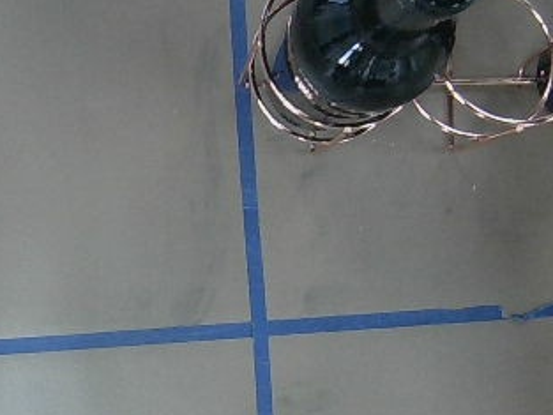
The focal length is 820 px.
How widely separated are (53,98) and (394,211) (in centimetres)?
22.7

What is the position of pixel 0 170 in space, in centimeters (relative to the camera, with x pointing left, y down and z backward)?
(17.3, -2.4, -50.7)

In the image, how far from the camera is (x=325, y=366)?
0.522m

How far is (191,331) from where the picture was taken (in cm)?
51.4

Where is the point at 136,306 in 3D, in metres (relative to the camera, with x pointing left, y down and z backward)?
(0.088, 0.062, -0.511)

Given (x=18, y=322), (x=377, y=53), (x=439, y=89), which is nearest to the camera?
(x=377, y=53)

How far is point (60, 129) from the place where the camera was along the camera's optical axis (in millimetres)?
512

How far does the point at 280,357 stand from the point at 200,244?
88 mm

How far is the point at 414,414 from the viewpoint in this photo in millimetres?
527

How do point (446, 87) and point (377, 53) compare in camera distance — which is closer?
point (377, 53)

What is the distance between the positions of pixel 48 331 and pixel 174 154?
0.137 metres

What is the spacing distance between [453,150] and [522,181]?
48mm

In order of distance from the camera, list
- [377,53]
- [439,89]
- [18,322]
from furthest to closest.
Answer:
[439,89] > [18,322] > [377,53]

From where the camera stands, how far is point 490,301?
53.6cm

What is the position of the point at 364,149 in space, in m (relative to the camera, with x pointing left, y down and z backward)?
(-0.055, -0.036, -0.533)

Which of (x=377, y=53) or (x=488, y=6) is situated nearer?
(x=377, y=53)

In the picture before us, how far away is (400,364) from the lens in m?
0.528

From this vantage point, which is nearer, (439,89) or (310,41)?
(310,41)

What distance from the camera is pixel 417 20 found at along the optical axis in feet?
0.984

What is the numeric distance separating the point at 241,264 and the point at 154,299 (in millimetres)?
59

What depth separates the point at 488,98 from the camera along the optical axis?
0.544m

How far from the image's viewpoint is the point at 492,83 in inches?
21.33

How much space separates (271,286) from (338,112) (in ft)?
0.524
